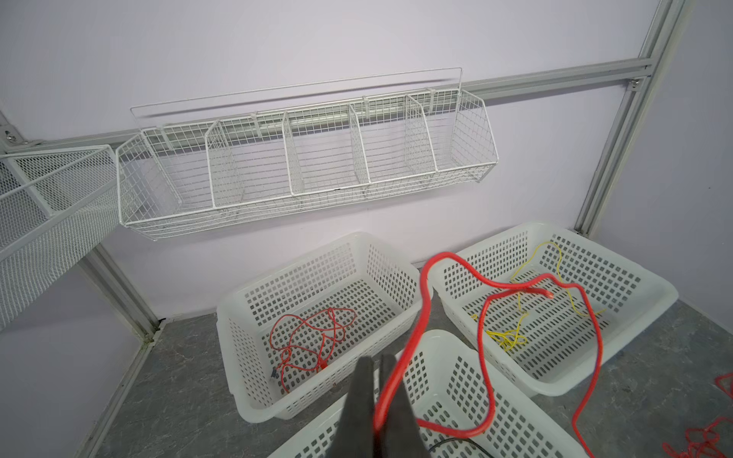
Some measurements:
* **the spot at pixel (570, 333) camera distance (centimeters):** 48.8
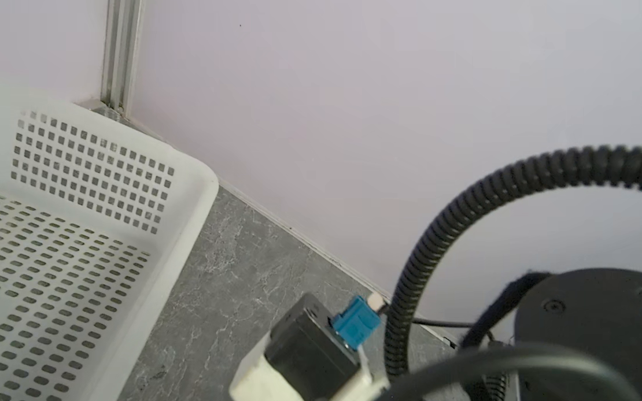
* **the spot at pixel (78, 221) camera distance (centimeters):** 40.7
